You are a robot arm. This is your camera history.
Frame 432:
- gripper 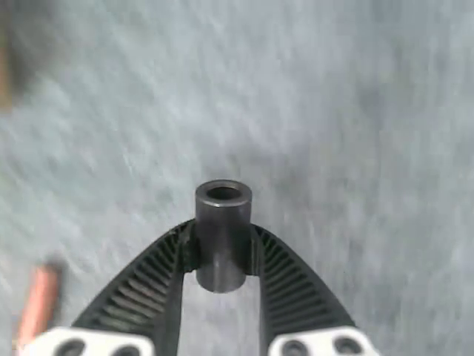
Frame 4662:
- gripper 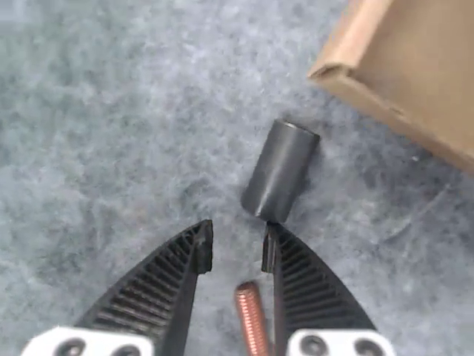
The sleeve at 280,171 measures 2.0 centimetres across.
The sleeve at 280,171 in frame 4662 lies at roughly 12.9 centimetres from the camera.
